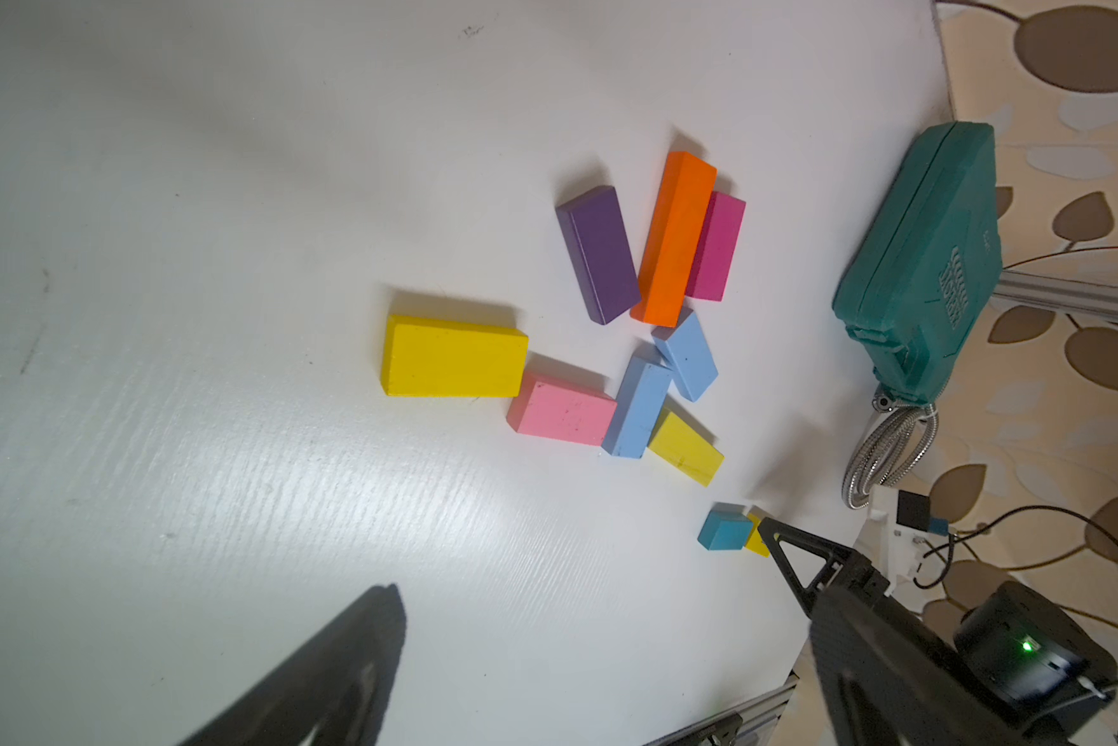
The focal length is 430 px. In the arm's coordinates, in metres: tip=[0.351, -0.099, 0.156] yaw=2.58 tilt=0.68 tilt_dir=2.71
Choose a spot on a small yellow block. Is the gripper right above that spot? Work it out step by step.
Small yellow block: pixel (442, 357)
Spot straight below the gripper: (429, 402)
Gap right in the picture ≈ 0.008 m
Gap up in the picture ≈ 0.018 m
Picture right, in the arm's axes = (cos(yaw), sin(yaw)) = (cos(2.58), sin(2.58)) = (-0.846, 0.533)
Picture up, in the arm's axes = (-sin(yaw), cos(yaw)) = (-0.533, -0.846)
Move = gap right × picture right + gap up × picture up = 0.008 × (-0.846, 0.533) + 0.018 × (-0.533, -0.846) = (-0.016, -0.011) m
New position = tip + move = (0.351, -0.099) + (-0.016, -0.011) = (0.335, -0.110) m
Distance to move = √((-0.016)² + (-0.011)²) = 0.019 m
Lined up (within 0.02 m)? 0.019 < 0.02, so yes
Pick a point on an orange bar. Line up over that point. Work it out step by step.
Orange bar: pixel (688, 182)
Spot straight below the gripper: (429, 402)
Gap right in the picture ≈ 0.149 m
Gap up in the picture ≈ 0.083 m
Picture right, in the arm's axes = (cos(yaw), sin(yaw)) = (cos(2.58), sin(2.58)) = (-0.846, 0.533)
Picture up, in the arm's axes = (-sin(yaw), cos(yaw)) = (-0.533, -0.846)
Move = gap right × picture right + gap up × picture up = 0.149 × (-0.846, 0.533) + 0.083 × (-0.533, -0.846) = (-0.170, 0.009) m
New position = tip + move = (0.351, -0.099) + (-0.170, 0.009) = (0.181, -0.090) m
Distance to move = √((-0.170)² + 0.009²) = 0.170 m
Lined up before moving (within 0.02 m)? 0.170 ≥ 0.02, so no
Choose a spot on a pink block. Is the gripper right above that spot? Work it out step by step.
Pink block: pixel (726, 208)
Spot straight below the gripper: (429, 402)
Gap right in the picture ≈ 0.181 m
Gap up in the picture ≈ 0.069 m
Picture right, in the arm's axes = (cos(yaw), sin(yaw)) = (cos(2.58), sin(2.58)) = (-0.846, 0.533)
Picture up, in the arm's axes = (-sin(yaw), cos(yaw)) = (-0.533, -0.846)
Move = gap right × picture right + gap up × picture up = 0.181 × (-0.846, 0.533) + 0.069 × (-0.533, -0.846) = (-0.190, 0.038) m
New position = tip + move = (0.351, -0.099) + (-0.190, 0.038) = (0.161, -0.061) m
Distance to move = √((-0.190)² + 0.038²) = 0.194 m
Lined up (within 0.02 m)? 0.194 ≥ 0.02, so no
